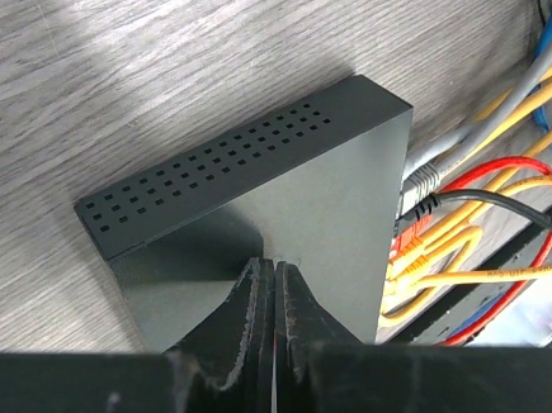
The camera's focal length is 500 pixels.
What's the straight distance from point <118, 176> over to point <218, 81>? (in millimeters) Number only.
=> 37
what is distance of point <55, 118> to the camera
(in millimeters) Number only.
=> 114
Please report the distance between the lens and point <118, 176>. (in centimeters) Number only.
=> 13.3
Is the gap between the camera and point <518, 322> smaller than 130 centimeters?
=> Yes
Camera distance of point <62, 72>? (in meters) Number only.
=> 0.109
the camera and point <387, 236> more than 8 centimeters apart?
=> Yes
